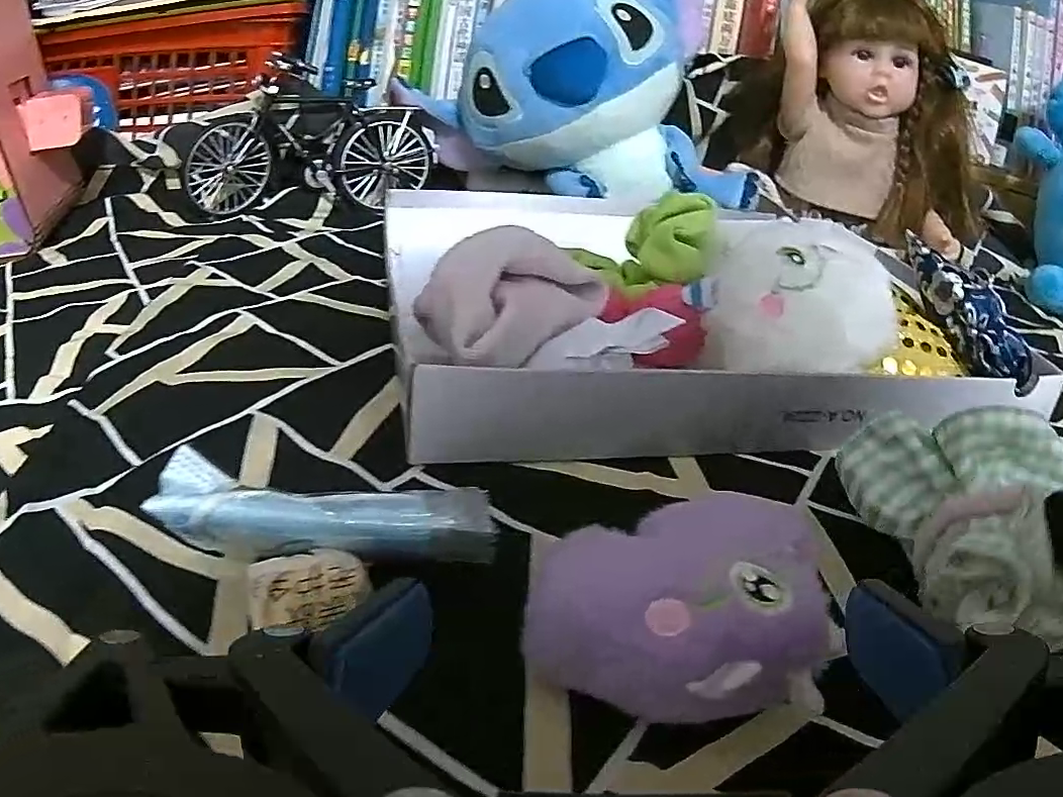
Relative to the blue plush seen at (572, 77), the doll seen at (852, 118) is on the right in the image.
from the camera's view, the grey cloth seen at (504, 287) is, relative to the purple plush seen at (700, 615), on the left.
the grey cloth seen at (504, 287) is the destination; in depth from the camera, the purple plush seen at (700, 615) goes farther
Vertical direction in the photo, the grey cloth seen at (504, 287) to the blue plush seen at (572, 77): up.
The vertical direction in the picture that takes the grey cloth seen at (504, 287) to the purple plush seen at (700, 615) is down.
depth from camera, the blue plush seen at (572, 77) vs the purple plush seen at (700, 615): farther
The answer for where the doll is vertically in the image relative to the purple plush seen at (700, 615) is up.
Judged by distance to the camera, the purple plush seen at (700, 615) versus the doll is closer.
